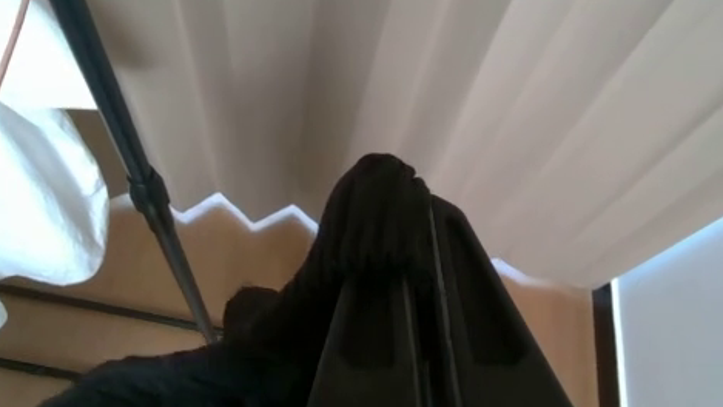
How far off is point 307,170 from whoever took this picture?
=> 1.2 m.
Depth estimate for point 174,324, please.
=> 1.2 m.
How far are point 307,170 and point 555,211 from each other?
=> 0.6 m.
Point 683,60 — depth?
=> 0.7 m.
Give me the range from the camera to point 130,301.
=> 1.2 m.
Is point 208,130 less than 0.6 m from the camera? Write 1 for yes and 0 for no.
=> 0
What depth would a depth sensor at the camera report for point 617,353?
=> 1.3 m.
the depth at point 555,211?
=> 1.1 m.
